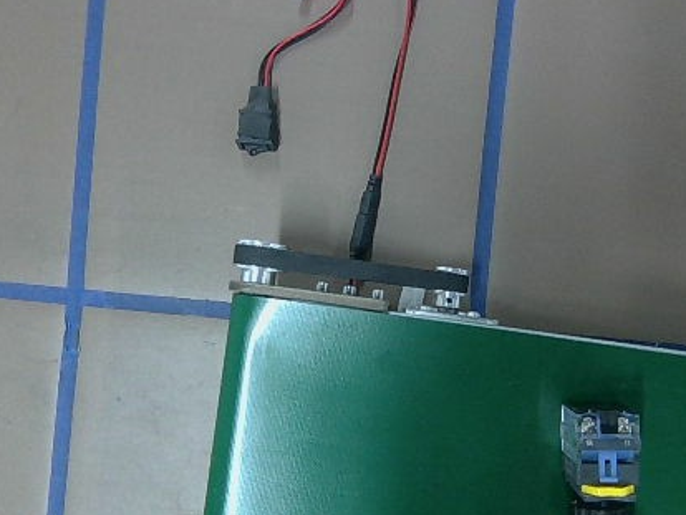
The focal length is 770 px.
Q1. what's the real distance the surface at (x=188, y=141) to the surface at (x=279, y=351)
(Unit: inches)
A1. I get 6.0 inches.

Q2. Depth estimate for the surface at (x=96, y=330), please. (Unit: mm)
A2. I'd estimate 465 millimetres.

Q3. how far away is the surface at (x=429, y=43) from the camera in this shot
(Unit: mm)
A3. Approximately 456 millimetres.

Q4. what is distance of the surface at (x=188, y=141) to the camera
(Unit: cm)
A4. 46.5 centimetres, roughly.

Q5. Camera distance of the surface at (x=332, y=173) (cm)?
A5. Roughly 45.8 centimetres from the viewpoint.

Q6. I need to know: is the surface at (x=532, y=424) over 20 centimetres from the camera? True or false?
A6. true

